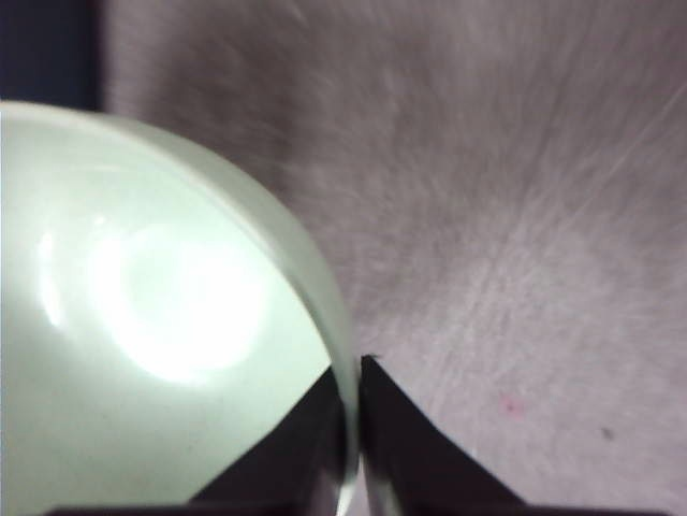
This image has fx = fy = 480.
**Question:** Depth estimate for the surface at column 645, row 306, please. I need it in millimetres. Number only.
**Answer:** 175

**Question:** Tell me the distance from the viewpoint to the surface at column 551, row 74. I need it in millimetres. Number only.
**Answer:** 163

**Question:** Does the camera see the surface at column 319, row 36 from a shorter distance than the surface at column 442, row 492? Yes or no?
**Answer:** No.

**Question:** What depth would a depth sensor at the camera report for the surface at column 19, row 443 in millimetres? Number only.
**Answer:** 141

